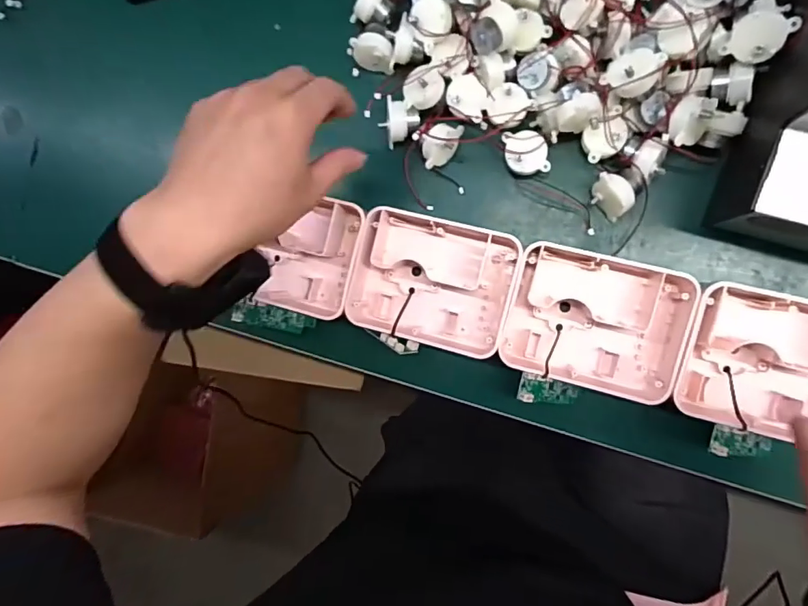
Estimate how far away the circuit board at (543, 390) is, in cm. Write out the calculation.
Edge pixels: (518, 384), (575, 399)
Physical size ≈ 4.7 cm
Apparent size = √((575 − 518)² + (399 − 384)²) = 59 px
Focal length ≈ 490 px
Distance = focal length × physical size ÷ apparent size = 490 × 4.7 ÷ 59 = 39.0 cm
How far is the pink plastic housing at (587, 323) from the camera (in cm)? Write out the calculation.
Edge pixels: (512, 296), (687, 343)
Physical size ≈ 14.1 cm
Apparent size = √((687 − 512)² + (343 − 296)²) = 181 px
Distance = focal length × physical size ÷ apparent size = 490 × 14.1 ÷ 181 = 38.2 cm
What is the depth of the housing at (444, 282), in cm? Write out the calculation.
Edge pixels: (354, 259), (510, 301)
Physical size ≈ 13.6 cm
Apparent size = √((510 − 354)² + (301 − 259)²) = 162 px
Distance = focal length × physical size ÷ apparent size = 490 × 13.6 ÷ 162 = 41.1 cm
